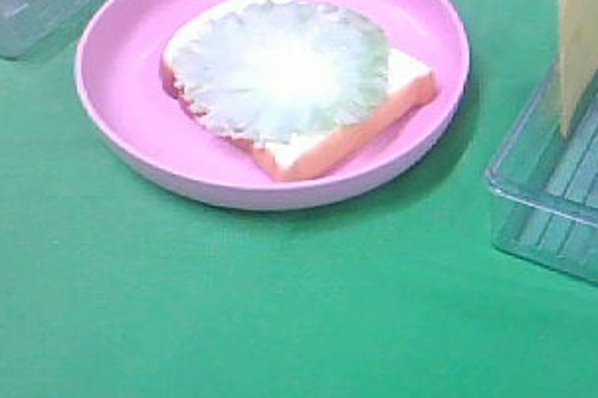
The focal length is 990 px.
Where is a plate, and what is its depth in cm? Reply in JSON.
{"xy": [143, 121], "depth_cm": 51.8}
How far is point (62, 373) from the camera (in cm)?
42.6
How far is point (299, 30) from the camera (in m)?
0.536
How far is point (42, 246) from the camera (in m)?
0.472
